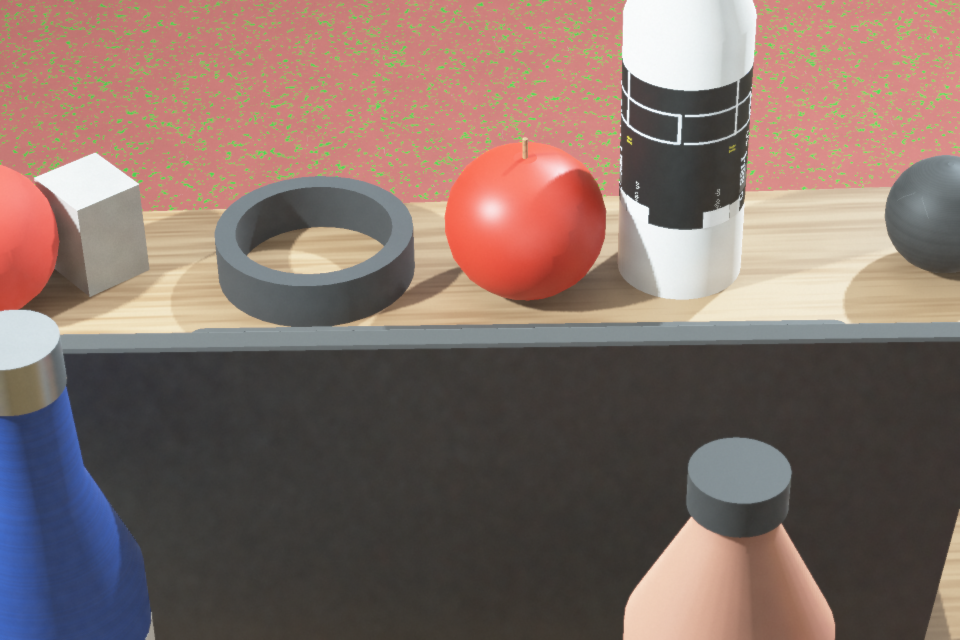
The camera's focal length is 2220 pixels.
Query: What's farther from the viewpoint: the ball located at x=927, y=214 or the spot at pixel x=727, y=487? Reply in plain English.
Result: The ball located at x=927, y=214, it's more distant.
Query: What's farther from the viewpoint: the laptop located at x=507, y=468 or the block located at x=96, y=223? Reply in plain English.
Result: The block, it's more distant.
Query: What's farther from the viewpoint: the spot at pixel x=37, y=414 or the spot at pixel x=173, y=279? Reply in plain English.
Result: The spot at pixel x=173, y=279, it's more distant.
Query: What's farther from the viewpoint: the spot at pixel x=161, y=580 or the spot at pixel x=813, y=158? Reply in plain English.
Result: The spot at pixel x=813, y=158, it's more distant.
